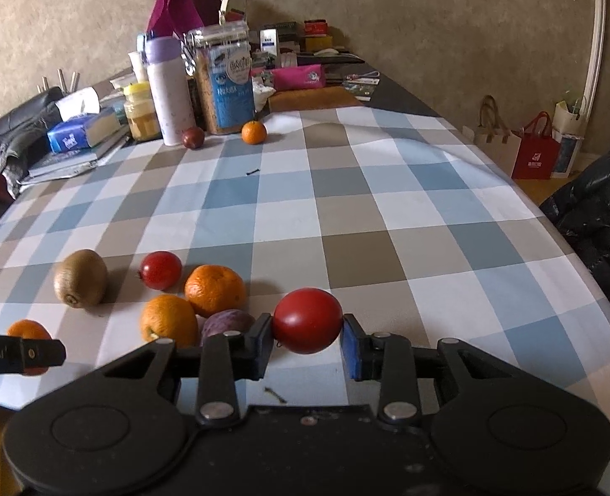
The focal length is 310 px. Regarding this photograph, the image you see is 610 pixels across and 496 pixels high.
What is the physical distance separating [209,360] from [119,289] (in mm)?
228

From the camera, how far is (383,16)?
47.51 inches

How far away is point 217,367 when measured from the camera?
7.4cm

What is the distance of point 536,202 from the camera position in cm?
149.1

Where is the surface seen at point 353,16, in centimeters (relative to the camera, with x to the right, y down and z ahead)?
(23.4, -112.9, 121.2)

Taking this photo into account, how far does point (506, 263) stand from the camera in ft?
0.809

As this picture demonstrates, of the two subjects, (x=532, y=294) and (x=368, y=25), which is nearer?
(x=532, y=294)

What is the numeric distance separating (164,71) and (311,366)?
466 millimetres

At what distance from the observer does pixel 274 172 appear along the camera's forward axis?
0.381m

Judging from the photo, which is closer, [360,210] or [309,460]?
[309,460]

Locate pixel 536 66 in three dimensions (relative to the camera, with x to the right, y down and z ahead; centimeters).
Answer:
(144.3, -113.0, 129.2)

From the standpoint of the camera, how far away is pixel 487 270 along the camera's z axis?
0.798 ft

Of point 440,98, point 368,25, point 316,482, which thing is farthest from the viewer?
point 440,98

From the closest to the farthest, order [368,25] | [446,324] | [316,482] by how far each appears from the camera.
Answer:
[316,482]
[446,324]
[368,25]

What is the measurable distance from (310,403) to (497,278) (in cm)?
18.8

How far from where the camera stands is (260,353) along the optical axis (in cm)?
10.1

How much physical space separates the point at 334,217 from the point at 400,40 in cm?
149.4

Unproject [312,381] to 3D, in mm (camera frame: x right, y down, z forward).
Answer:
(4, 85, 187)

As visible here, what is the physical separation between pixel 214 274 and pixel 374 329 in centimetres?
11.9

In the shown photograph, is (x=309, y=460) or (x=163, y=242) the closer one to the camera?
(x=309, y=460)

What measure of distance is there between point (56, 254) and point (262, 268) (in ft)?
0.890

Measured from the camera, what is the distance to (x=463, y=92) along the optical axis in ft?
4.808

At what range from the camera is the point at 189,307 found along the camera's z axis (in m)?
0.197
